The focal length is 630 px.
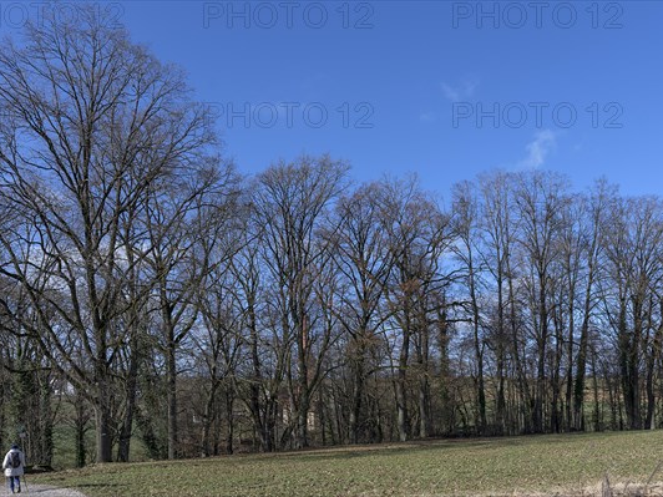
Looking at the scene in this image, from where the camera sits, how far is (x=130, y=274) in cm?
2442

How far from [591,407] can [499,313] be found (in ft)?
68.7

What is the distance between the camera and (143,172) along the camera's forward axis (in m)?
24.0

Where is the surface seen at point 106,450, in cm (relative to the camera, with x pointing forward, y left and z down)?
(2468, 890, 799)

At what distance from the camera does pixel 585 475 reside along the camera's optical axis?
15.0 metres

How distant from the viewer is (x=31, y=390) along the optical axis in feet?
108

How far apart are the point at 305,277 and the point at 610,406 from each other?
33557 millimetres

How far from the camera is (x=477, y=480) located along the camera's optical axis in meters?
15.1

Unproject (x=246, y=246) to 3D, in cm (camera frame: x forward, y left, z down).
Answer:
(3636, 497, -14)

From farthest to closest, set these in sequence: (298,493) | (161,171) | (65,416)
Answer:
(65,416)
(161,171)
(298,493)

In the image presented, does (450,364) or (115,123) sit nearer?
(115,123)

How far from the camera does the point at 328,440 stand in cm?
5147

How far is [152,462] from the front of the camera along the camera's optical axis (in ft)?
85.9

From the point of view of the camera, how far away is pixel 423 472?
1740 cm

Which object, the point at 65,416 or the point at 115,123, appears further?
the point at 65,416

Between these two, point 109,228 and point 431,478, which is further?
point 109,228

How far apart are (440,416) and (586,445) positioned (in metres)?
25.6

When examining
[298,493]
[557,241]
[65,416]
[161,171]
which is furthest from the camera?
[557,241]

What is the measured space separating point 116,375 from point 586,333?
35.5m

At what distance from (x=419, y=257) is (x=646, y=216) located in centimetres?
1890

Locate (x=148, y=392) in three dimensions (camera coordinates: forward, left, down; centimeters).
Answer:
(2725, 797, 631)

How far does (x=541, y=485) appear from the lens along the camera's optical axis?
1355 centimetres

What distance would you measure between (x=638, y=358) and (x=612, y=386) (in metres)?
7.13
